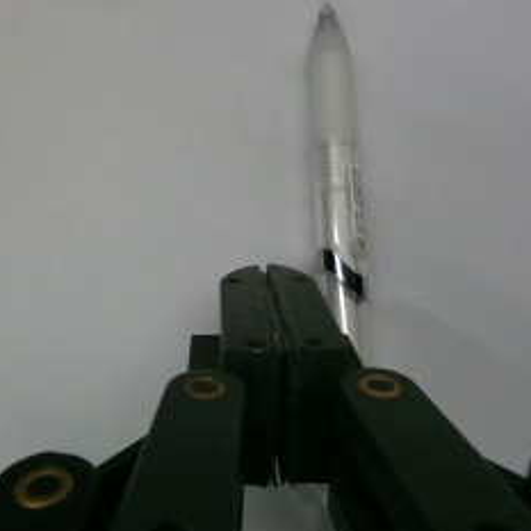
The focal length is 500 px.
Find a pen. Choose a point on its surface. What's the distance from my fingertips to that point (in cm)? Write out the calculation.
Where the fingertips would meet: at (259, 311), depth ≈ 11.2 cm
Pen: at (340, 219), depth ≈ 12.4 cm
Forward = object depth - fingertip depth = 12.4 - 11.2 = 1.2 cm
Right of the fingertips ≈ 2.1 cm
Down from the fingertips ≈ -2.2 cm
Total distance = sqrt(forward^2 + right^2 + down^2) = sqrt(1.2^2 + 2.1^2 + (-2.2)^2) = 3.3 cm
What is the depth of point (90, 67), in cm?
15.4
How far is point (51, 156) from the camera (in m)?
0.14
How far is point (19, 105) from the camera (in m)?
0.15
